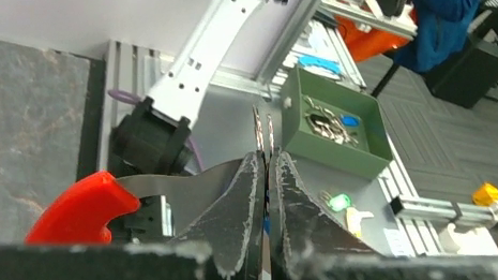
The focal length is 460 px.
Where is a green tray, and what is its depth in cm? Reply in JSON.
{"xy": [361, 159], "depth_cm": 82.6}
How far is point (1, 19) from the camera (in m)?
0.73
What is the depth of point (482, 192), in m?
2.39
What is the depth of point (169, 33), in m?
0.82
